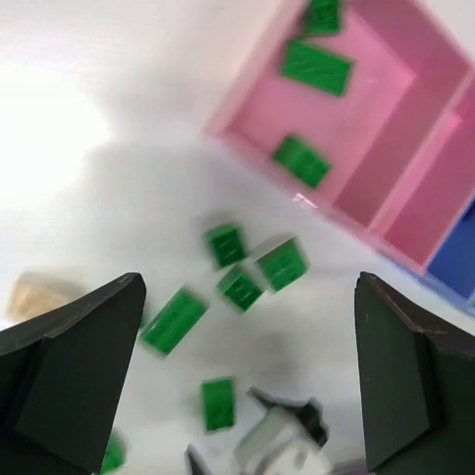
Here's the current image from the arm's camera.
Seen from the camera, the green lego at (184, 311) lies at a depth of 35.7 centimetres.
The longest visible dimension of the green lego at (184, 311) is 6.1 centimetres.
Side to side, the width of the green lego at (184, 311) is about 3.3 centimetres.
